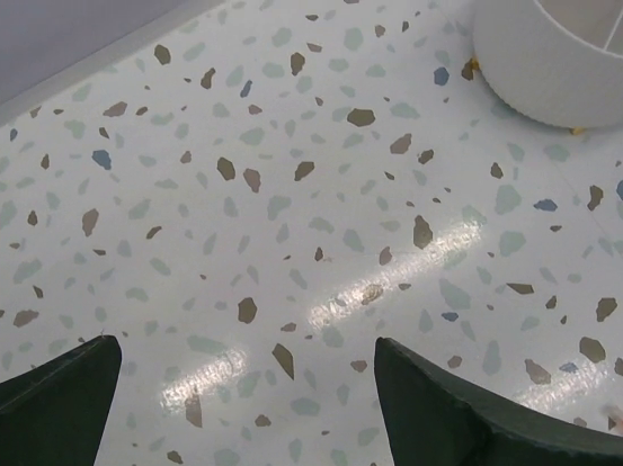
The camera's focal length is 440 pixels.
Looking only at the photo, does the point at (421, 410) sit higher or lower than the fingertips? lower
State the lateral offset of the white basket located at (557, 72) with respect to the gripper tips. right: 18.3 cm
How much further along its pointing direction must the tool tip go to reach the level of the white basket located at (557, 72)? about 18.3 cm
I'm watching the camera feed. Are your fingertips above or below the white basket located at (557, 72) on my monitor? below
